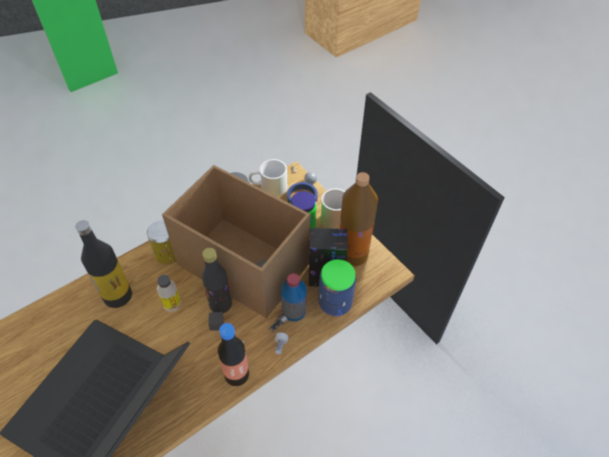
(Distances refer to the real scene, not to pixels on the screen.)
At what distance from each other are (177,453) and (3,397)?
0.816 m

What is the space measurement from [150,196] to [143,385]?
61.01 inches

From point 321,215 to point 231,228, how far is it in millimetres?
263

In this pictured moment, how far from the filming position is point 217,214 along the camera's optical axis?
61.91 inches

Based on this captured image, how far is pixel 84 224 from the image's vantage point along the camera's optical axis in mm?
1225

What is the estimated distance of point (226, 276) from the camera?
4.395ft

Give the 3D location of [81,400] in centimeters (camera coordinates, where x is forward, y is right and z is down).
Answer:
(127.9, -51.5, 39.6)

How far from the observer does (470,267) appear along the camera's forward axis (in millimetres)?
1778

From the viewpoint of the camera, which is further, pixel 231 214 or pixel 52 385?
pixel 231 214

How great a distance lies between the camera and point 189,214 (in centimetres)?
144.5

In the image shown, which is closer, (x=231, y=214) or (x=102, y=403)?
(x=102, y=403)

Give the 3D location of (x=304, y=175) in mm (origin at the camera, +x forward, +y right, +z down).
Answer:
(1689, 1, -161)

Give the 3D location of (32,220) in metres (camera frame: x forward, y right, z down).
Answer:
(2.587, -1.269, -0.037)

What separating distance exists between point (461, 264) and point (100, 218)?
1674mm

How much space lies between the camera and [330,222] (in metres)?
1.570

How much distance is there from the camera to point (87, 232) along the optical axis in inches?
48.25

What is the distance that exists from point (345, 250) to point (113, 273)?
0.563 metres

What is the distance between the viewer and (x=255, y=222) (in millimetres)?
1521

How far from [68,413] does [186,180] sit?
1.629 m

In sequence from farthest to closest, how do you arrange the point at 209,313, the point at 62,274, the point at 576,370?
the point at 62,274, the point at 576,370, the point at 209,313

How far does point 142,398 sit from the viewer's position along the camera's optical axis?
115.1cm

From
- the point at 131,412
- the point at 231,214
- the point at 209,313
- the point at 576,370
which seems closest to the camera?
the point at 131,412

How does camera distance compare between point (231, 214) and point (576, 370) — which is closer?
point (231, 214)
